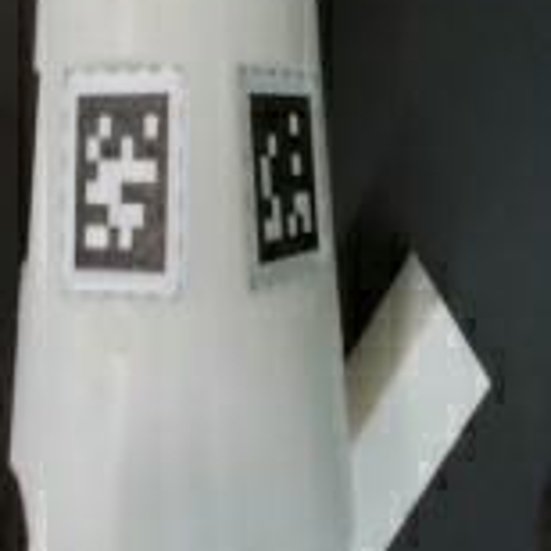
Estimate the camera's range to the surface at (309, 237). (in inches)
about 5.1 in
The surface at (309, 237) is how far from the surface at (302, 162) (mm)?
about 10 mm
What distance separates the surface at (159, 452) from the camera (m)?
about 0.111 m
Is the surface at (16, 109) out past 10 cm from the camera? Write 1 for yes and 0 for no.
1
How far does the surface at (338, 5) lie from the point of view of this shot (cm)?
about 17.9 cm
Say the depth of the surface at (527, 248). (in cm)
about 19.4 cm
